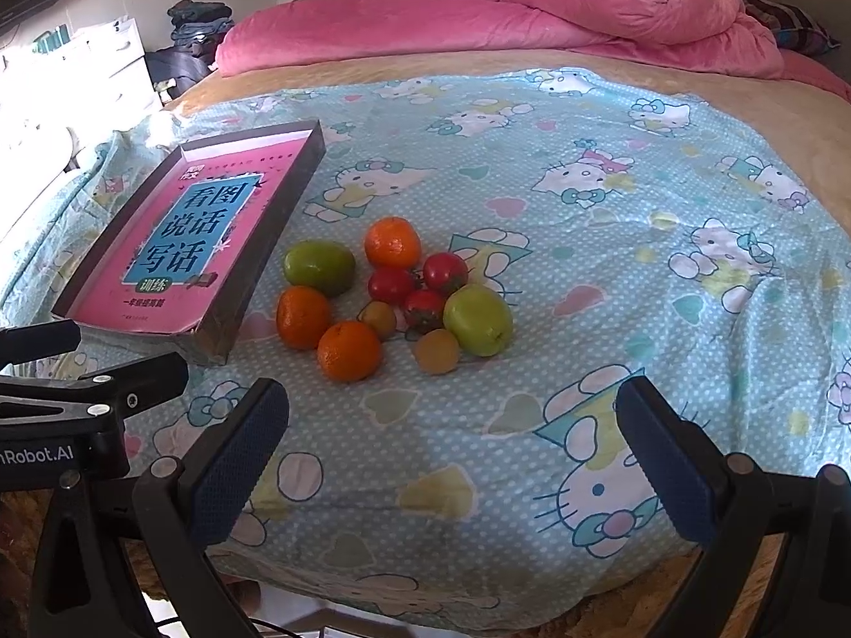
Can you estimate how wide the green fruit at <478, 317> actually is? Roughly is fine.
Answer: 4 centimetres
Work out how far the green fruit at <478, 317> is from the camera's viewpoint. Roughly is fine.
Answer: 23 centimetres
